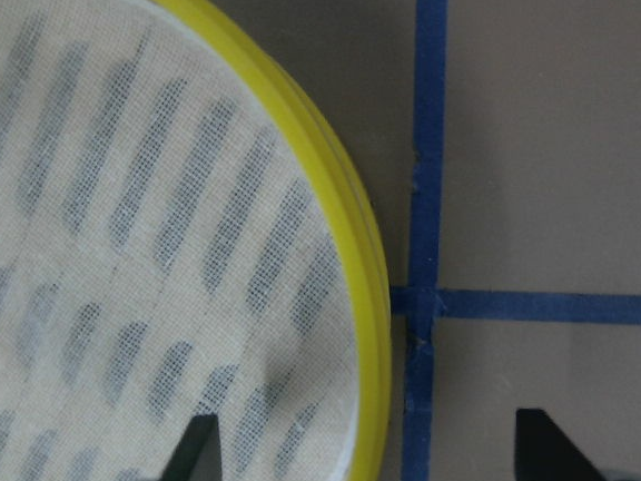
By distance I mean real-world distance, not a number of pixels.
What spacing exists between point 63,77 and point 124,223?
4.7 cm

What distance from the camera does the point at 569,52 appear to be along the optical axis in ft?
0.529

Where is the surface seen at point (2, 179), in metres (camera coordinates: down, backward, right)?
(-0.019, -0.166, -0.102)

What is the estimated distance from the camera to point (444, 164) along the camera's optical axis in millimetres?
171

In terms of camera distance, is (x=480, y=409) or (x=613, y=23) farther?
(x=480, y=409)

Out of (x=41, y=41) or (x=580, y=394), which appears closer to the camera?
(x=41, y=41)

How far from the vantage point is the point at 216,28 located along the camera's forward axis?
4.49 inches

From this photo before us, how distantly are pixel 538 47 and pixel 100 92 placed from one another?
136 millimetres

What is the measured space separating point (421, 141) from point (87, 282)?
0.387ft

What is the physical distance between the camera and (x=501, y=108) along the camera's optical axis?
0.545 feet

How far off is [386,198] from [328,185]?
0.063 meters

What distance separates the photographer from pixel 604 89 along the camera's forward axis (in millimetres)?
162

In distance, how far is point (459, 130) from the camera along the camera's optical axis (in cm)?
16.9

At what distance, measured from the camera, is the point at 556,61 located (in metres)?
0.162

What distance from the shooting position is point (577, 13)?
6.27 inches

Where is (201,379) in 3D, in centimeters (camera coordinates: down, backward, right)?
(4.4, -16.7, -3.8)

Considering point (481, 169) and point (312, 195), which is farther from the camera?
point (481, 169)

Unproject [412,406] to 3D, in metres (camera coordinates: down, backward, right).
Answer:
(0.060, -0.185, 0.033)

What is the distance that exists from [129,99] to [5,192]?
0.173ft

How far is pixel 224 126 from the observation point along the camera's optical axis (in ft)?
0.499

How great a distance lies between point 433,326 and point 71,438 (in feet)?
0.424
